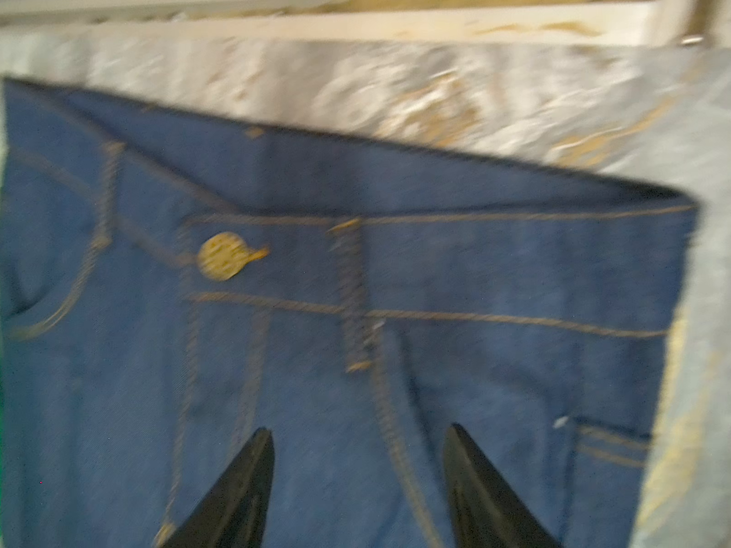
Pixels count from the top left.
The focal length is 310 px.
Using depth, how far is the point at (270,301) from the point at (487,166)? In cm, please.
Answer: 11.9
Using depth, how far is the point at (628,82) from the point at (633,363)? In cm, please.
Answer: 9.4
Using depth, how far is the point at (302,250) from the point at (293,136)? In cm, please.
Answer: 5.3
